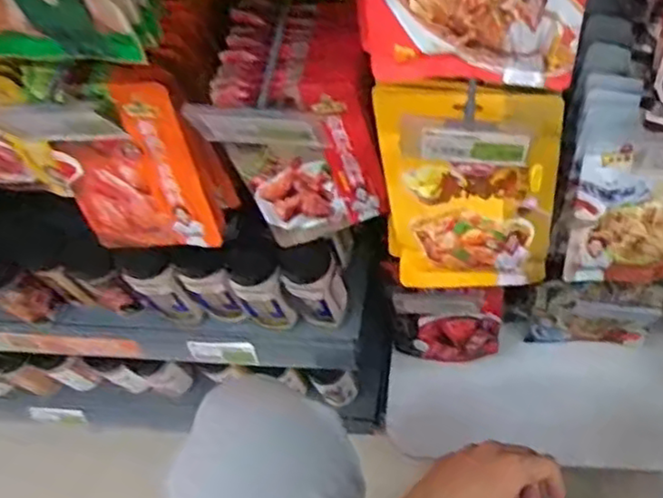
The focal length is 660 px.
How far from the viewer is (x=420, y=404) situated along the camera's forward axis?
3.280 feet

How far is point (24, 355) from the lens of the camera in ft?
3.110

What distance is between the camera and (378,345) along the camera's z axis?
96.3 centimetres

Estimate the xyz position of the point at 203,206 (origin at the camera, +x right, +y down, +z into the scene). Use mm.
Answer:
(-113, -40, 670)

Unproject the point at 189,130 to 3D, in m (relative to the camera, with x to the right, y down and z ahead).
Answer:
(-0.114, -0.102, 0.611)

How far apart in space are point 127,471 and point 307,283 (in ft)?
1.887

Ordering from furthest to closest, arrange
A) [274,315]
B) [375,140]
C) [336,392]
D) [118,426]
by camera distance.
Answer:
1. [118,426]
2. [336,392]
3. [274,315]
4. [375,140]

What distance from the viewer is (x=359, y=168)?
635 millimetres

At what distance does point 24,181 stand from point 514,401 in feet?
2.289

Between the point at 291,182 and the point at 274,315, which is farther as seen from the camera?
the point at 274,315

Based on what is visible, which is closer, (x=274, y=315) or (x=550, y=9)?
(x=550, y=9)

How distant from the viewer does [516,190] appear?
1.919ft

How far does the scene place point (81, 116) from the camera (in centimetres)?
54.0

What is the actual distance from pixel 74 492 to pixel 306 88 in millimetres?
859

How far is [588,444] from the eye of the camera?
956 mm

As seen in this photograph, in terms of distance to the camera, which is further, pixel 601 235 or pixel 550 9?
pixel 601 235

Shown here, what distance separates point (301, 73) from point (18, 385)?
700mm

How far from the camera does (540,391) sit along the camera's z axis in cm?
97.2

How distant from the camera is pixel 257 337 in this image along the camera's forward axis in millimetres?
840

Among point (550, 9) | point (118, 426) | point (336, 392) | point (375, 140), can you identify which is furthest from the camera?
point (118, 426)

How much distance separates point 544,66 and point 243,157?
0.270 m

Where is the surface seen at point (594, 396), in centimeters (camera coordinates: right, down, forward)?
(40.8, 23.0, 95.0)

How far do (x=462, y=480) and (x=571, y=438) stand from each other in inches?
22.15
